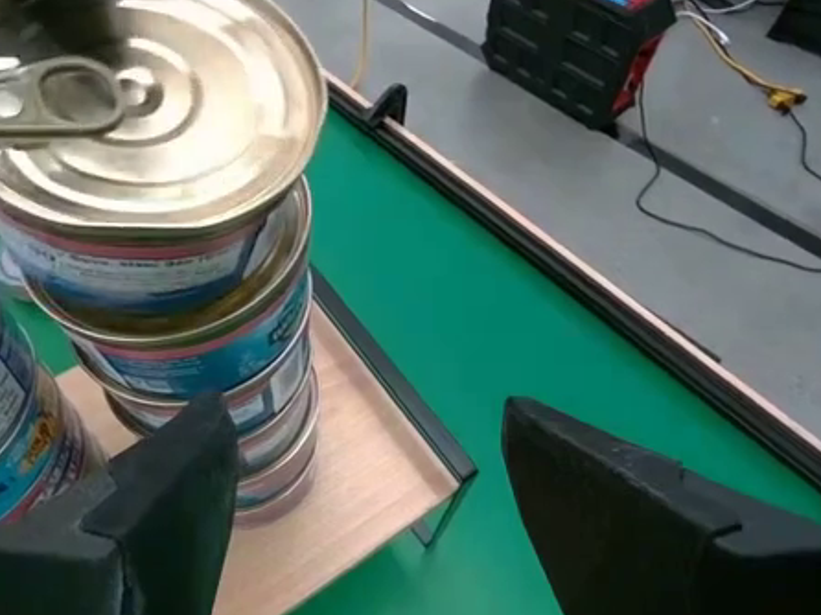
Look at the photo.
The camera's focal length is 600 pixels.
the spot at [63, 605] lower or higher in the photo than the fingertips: Lower.
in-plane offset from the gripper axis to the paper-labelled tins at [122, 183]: 53 mm left / 38 mm up.
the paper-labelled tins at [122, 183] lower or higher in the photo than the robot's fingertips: Higher.
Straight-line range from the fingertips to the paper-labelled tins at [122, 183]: 72 mm.
